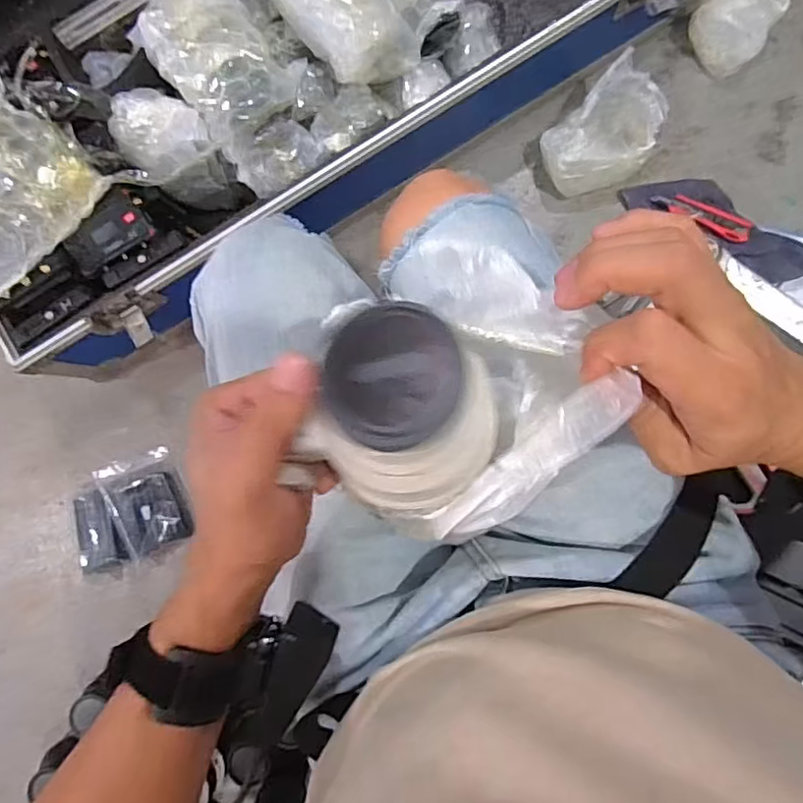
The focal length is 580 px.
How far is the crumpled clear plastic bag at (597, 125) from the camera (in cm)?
89.6
